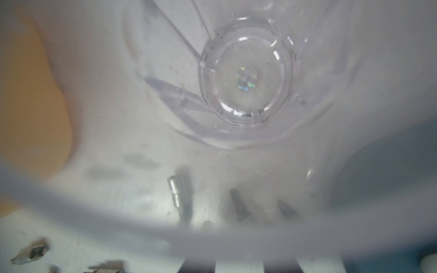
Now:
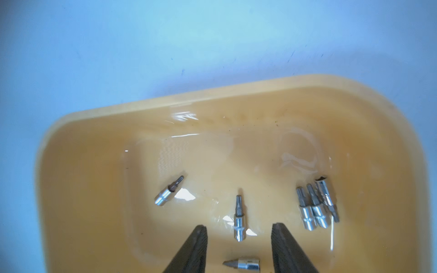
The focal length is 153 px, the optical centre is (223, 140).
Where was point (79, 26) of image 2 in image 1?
out of view
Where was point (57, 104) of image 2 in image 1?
out of view
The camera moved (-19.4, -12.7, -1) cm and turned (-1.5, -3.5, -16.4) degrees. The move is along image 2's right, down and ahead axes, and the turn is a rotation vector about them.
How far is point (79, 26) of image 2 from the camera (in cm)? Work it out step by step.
Same point in image 1: out of view, so can't triangulate
Depth ≈ 18.8 cm
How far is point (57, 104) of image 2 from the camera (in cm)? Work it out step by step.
Same point in image 1: out of view, so can't triangulate
Depth ≈ 19.7 cm
